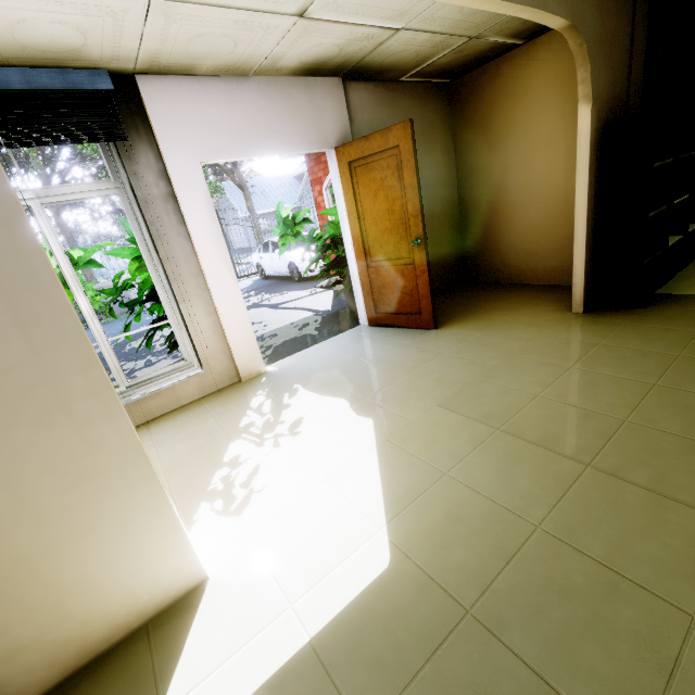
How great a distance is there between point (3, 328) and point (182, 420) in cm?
227

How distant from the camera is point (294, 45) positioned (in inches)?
112

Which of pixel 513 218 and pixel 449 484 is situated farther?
pixel 513 218

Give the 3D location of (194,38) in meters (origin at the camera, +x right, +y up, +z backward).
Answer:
(-1.08, 2.18, -2.45)

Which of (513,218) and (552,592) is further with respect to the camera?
(513,218)

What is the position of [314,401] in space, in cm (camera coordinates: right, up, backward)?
(-29, -46, -300)

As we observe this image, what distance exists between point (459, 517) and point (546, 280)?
4.05 metres

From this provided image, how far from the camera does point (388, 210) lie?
3.76m

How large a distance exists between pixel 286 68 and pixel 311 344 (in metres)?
2.80

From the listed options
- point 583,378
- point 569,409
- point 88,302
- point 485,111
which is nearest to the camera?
point 569,409

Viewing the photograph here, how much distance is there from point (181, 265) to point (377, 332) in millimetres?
2250

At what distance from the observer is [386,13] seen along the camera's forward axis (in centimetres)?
267

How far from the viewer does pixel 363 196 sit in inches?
152

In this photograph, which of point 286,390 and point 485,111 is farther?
point 485,111

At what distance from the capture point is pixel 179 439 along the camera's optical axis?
9.41ft

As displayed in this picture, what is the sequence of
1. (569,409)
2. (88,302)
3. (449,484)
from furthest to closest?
(88,302) → (569,409) → (449,484)

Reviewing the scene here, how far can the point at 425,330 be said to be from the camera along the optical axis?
4.01 m

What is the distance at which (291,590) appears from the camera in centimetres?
150

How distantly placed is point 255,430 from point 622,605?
2299 mm

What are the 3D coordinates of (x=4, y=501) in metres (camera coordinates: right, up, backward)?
(-1.12, -0.50, -1.14)

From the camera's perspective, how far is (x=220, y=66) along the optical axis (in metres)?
2.94

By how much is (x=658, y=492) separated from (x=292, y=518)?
1742 mm

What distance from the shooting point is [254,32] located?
2.53 metres
